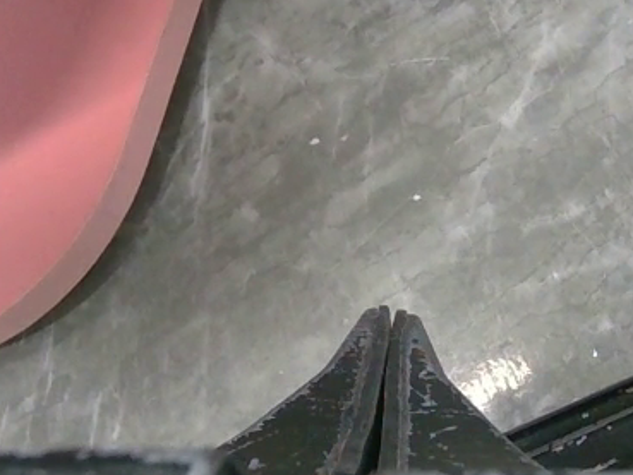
At what distance from the camera does pixel (31,388) appear? In centimeters, please. Reply in plain English.
It's roughly 28.1 cm from the lens.
At what distance from the camera does pixel (452,436) appear? In centimeters, please. Reply in plain English.
It's roughly 8.3 cm from the lens.
At what distance from the camera does pixel (554,210) appear? In centimeters, please. Reply in plain English.
It's roughly 22.8 cm from the lens.
At what distance from the camera does pixel (313,40) appear? In centimeters, please. Reply in plain English.
It's roughly 28.1 cm from the lens.
At what distance from the camera does pixel (50,234) appear? In centimeters, please. Reply in plain English.
It's roughly 26.0 cm from the lens.
At what distance from the camera does pixel (67,218) appear? In centimeters, please. Reply in plain English.
It's roughly 26.0 cm from the lens.
Depth reading at pixel (335,472)? In centimeters, please. Reply in plain English.
Its depth is about 7.3 cm.
